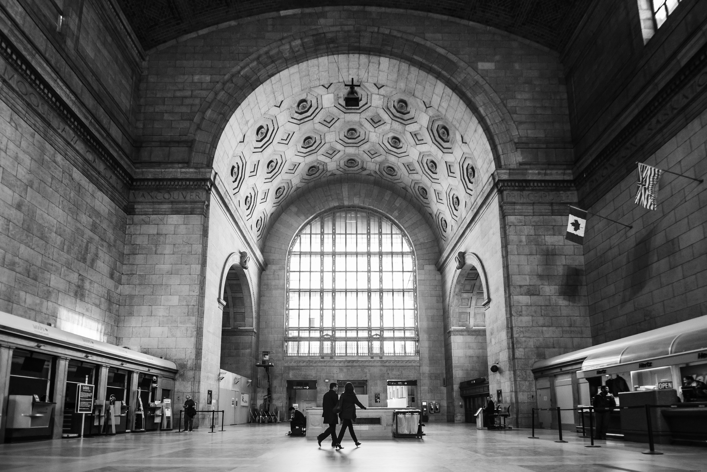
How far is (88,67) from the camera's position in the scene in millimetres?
16953

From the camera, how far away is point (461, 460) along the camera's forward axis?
27.0 feet

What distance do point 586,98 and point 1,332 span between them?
1796 centimetres

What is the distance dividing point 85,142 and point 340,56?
10035 mm

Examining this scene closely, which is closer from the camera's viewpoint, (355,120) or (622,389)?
(622,389)

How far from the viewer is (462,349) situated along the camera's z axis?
28875mm

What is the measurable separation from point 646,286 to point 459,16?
12095mm

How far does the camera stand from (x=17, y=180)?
43.4 feet

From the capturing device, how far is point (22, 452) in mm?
8875

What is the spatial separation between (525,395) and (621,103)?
9.31 metres

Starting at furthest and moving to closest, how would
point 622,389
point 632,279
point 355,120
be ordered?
point 355,120, point 632,279, point 622,389

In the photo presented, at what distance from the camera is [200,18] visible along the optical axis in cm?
2133

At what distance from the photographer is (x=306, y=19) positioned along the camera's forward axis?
21.8 m

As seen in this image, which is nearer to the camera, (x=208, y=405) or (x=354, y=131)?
(x=208, y=405)

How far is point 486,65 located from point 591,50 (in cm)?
371

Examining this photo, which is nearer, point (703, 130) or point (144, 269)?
point (703, 130)

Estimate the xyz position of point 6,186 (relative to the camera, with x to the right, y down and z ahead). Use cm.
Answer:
(-758, -108, 1284)

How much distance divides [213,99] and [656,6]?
14200mm

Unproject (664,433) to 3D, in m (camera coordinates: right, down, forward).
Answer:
(5.45, 3.45, 10.28)

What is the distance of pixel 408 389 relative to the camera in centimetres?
3119

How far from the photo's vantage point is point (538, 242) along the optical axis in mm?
19844

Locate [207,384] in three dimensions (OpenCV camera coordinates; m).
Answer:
(-4.80, 4.87, 19.36)

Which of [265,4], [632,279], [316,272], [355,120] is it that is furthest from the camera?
[316,272]
